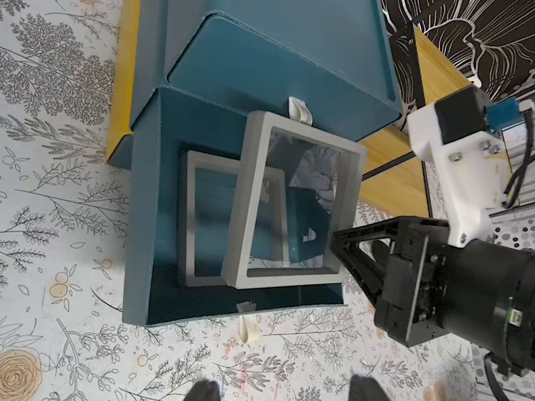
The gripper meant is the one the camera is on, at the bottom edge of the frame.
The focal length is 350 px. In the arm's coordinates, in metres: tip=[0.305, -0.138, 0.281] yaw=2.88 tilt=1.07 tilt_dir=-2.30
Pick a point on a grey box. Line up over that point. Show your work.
Grey box: pixel (243, 206)
Spot straight below the gripper: (69, 377)
Gap right in the image ≈ 0.048 m
Gap up in the image ≈ 0.097 m
Image right, in the arm's axes = (cos(yaw), sin(yaw)) = (cos(2.88), sin(2.88)) = (-0.966, 0.259)
Image up, in the arm's axes = (-sin(yaw), cos(yaw)) = (-0.259, -0.966)
Move = gap right * image right + gap up * image up = 0.048 * (-0.966, 0.259) + 0.097 * (-0.259, -0.966) = (-0.071, -0.081) m
Target = tip + move = (0.305, -0.138) + (-0.071, -0.081) = (0.234, -0.219) m
Distance to move = sqrt((-0.071)^2 + (-0.081)^2) = 0.108 m
Lined up already (within 0.02 m)? 0.108 >= 0.02, so no
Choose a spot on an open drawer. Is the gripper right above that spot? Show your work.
Open drawer: pixel (154, 206)
Spot straight below the gripper: (69, 377)
Gap right in the image ≈ 0.004 m
Gap up in the image ≈ 0.100 m
Image right, in the arm's axes = (cos(yaw), sin(yaw)) = (cos(2.88), sin(2.88)) = (-0.966, 0.259)
Image up, in the arm's axes = (-sin(yaw), cos(yaw)) = (-0.259, -0.966)
Move = gap right * image right + gap up * image up = 0.004 * (-0.966, 0.259) + 0.100 * (-0.259, -0.966) = (-0.030, -0.096) m
Target = tip + move = (0.305, -0.138) + (-0.030, -0.096) = (0.275, -0.234) m
Distance to move = sqrt((-0.030)^2 + (-0.096)^2) = 0.101 m
Lined up (within 0.02 m)? 0.101 >= 0.02, so no
